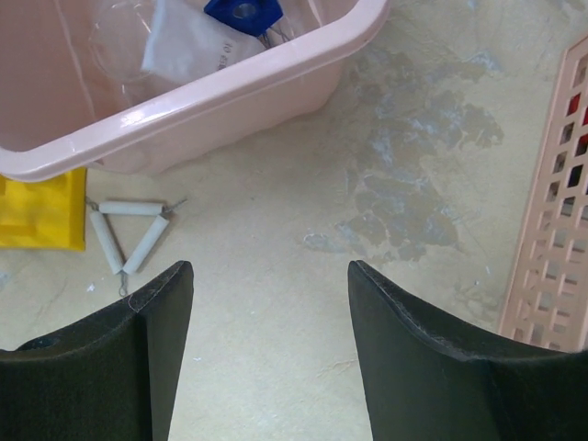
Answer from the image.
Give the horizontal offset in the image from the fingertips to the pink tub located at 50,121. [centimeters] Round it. left by 14cm
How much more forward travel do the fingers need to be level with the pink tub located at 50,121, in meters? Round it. 0.12m
